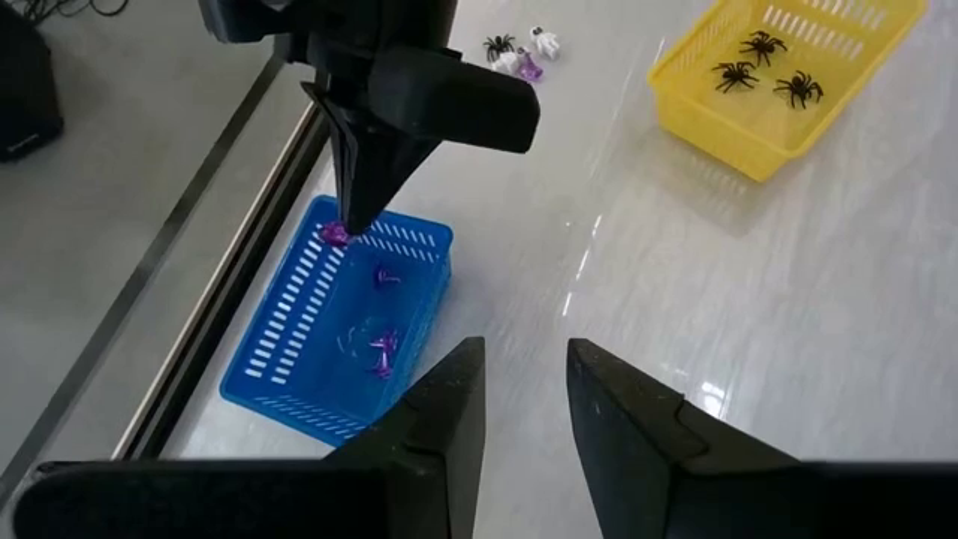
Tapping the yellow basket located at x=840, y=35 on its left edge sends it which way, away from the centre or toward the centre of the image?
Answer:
Away from the centre.
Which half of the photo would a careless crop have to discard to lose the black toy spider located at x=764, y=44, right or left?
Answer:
Right.
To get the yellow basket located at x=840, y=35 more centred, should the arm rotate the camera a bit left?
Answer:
No.
